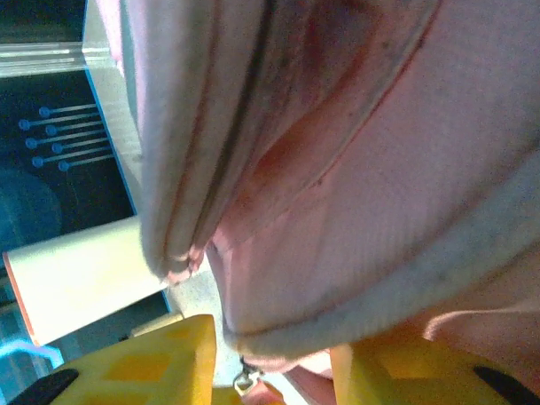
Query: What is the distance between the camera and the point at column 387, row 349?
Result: 0.071 meters
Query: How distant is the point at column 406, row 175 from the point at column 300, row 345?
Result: 0.042 meters
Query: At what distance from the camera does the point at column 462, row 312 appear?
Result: 0.070 meters
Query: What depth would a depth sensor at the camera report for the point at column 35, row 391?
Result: 0.057 meters
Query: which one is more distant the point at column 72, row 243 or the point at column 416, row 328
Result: the point at column 72, row 243
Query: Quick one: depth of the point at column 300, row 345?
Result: 0.076 meters
